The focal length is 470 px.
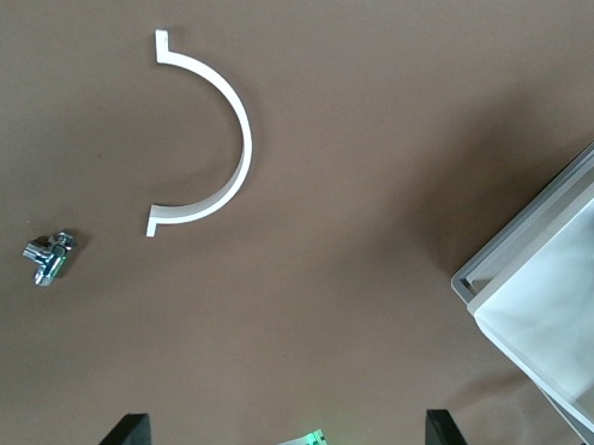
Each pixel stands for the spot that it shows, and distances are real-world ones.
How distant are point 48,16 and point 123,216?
0.186 meters

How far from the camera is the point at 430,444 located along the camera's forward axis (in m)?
0.138

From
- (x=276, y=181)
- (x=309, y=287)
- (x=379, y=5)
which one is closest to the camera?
(x=379, y=5)

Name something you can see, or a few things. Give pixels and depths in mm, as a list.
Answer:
- drawer (569, 326): 371 mm

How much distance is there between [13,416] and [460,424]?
62.0 cm

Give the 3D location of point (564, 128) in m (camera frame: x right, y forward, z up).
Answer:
(0.304, 0.516, 0.107)

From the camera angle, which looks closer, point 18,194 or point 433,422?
point 433,422

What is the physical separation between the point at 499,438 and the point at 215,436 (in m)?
0.461

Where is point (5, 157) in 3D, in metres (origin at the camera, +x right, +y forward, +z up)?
(-0.270, 0.445, 0.060)

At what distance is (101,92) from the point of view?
434 millimetres

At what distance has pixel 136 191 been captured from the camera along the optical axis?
476 millimetres

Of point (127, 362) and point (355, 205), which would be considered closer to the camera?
point (355, 205)

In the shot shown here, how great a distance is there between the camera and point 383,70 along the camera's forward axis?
1.513ft

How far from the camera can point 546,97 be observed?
0.497 metres

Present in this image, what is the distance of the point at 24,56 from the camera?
0.413m

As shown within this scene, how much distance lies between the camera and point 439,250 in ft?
1.833

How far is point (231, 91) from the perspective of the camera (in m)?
0.437

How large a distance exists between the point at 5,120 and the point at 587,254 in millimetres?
505
